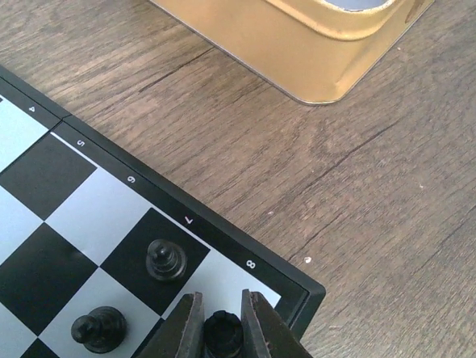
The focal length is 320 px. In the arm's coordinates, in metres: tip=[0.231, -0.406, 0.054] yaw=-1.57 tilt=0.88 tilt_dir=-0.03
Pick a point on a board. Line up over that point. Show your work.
Board: pixel (198, 227)
Where the gripper would land: (223, 312)
Offset right in the picture ≈ -0.009 m
Offset up in the picture ≈ 0.035 m
Picture right, in the arm's axes = (cos(yaw), sin(yaw)) = (cos(-1.57), sin(-1.57)) = (0.001, -1.000)
Picture up, in the arm's axes = (-sin(yaw), cos(yaw)) = (1.000, 0.001)
Move = offset right × picture right + offset up × picture up = -0.009 × (0.001, -1.000) + 0.035 × (1.000, 0.001) = (0.035, 0.009) m
Goal = tip + move = (0.231, -0.406) + (0.035, 0.009) = (0.266, -0.397) m
Length of the move = √(0.035² + 0.009²) = 0.036 m
Lined up before moving (within 0.02 m)? 0.036 ≥ 0.02, so no
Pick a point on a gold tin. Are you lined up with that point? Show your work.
Gold tin: pixel (282, 40)
Where the gripper would land: (223, 312)
Offset right in the picture ≈ 0.031 m
Offset up in the picture ≈ 0.128 m
Picture right, in the arm's axes = (cos(yaw), sin(yaw)) = (cos(-1.57), sin(-1.57)) = (0.001, -1.000)
Picture up, in the arm's axes = (-sin(yaw), cos(yaw)) = (1.000, 0.001)
Move = offset right × picture right + offset up × picture up = 0.031 × (0.001, -1.000) + 0.128 × (1.000, 0.001) = (0.128, -0.031) m
Goal = tip + move = (0.231, -0.406) + (0.128, -0.031) = (0.359, -0.437) m
Length of the move = √(0.128² + (-0.031)²) = 0.132 m
Lined up (within 0.02 m)? 0.132 ≥ 0.02, so no
